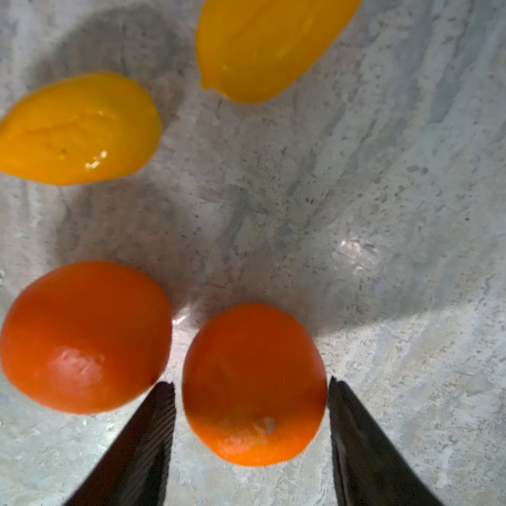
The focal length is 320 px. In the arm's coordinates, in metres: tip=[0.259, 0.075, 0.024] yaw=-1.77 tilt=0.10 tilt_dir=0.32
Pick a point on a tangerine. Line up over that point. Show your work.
Tangerine: at (253, 381)
Spot straight below the gripper: (245, 399)
Error right in the picture ~ 0.002 m
Error up in the picture ~ 0.015 m
Picture right, in the arm's axes = (cos(yaw), sin(yaw)) = (cos(-1.77), sin(-1.77)) = (-0.198, -0.980)
Picture up, in the arm's axes = (-sin(yaw), cos(yaw)) = (0.980, -0.198)
Move = error right * picture right + error up * picture up = 0.002 * (-0.198, -0.980) + 0.015 * (0.980, -0.198) = (0.014, -0.005) m
Target = tip + move = (0.259, 0.075) + (0.014, -0.005) = (0.273, 0.070) m
Distance to move = sqrt(0.014**2 + (-0.005)**2) = 0.015 m
Lined up before the move (within 0.02 m)? 0.015 < 0.02, so yes
